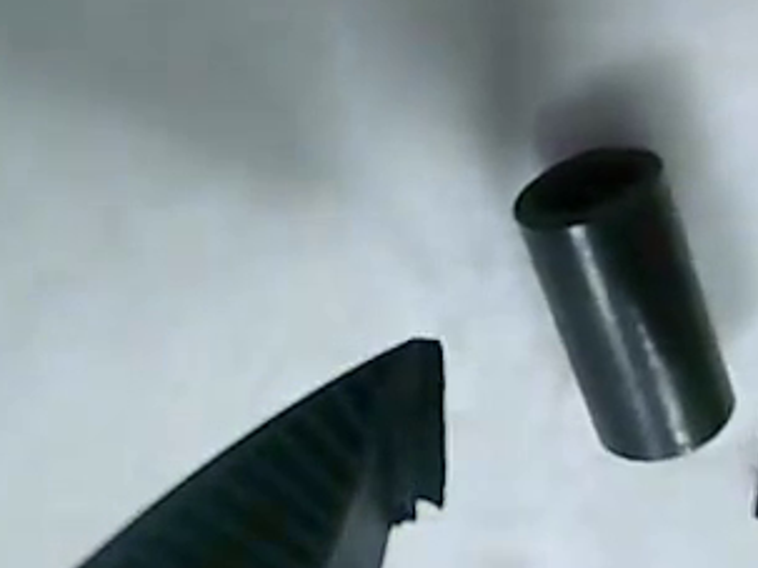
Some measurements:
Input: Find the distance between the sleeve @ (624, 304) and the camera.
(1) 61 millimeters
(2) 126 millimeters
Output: 2
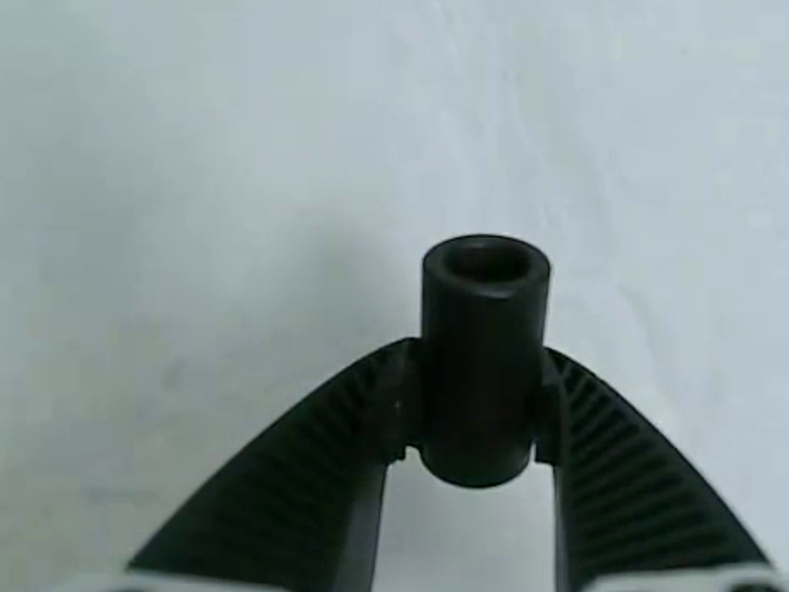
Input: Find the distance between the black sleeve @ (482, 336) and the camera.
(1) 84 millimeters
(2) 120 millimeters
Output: 2
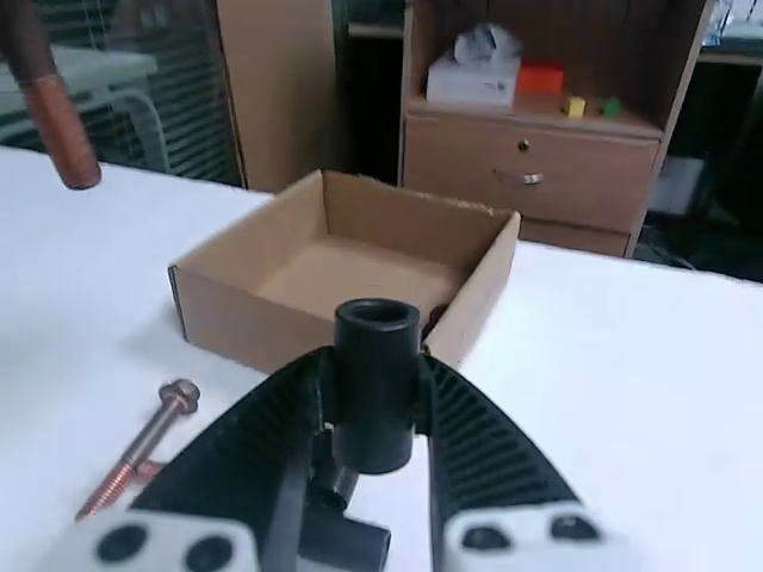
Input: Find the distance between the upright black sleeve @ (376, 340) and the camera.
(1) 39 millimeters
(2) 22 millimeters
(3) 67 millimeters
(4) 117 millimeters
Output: 4
